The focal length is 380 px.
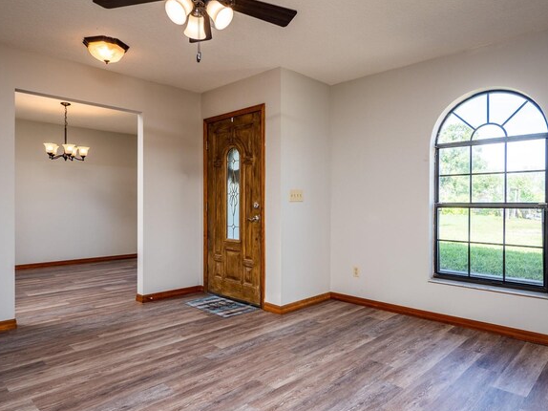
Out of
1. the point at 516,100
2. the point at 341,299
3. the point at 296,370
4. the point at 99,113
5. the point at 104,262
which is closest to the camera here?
the point at 296,370

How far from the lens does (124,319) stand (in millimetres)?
3835

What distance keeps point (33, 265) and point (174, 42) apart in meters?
5.46

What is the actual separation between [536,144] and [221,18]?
2987mm

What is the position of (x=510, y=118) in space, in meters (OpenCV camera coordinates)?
(2.20, -0.80, 3.56)

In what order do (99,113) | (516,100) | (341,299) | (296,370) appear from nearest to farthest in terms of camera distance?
(296,370) → (516,100) → (341,299) → (99,113)

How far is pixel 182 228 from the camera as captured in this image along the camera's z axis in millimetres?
4921

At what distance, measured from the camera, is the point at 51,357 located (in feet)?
9.40

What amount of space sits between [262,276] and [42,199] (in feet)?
16.6

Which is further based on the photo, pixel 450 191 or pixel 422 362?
pixel 450 191

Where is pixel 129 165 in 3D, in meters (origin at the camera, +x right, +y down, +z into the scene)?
(-3.19, -0.87, 8.18)

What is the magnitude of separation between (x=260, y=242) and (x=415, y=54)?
8.35 feet

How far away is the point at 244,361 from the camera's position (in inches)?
112

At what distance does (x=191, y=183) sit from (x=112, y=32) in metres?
2.16

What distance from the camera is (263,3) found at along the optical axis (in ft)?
7.08

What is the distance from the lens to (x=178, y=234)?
4868mm

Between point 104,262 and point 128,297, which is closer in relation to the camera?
point 128,297

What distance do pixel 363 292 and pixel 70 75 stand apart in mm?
4047

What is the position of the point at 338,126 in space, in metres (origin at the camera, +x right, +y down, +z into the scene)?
(0.80, -0.98, 4.72)

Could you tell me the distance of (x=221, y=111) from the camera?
15.8 ft

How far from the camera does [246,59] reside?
12.8 ft

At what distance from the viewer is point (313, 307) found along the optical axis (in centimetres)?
436

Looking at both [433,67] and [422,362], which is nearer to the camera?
[422,362]
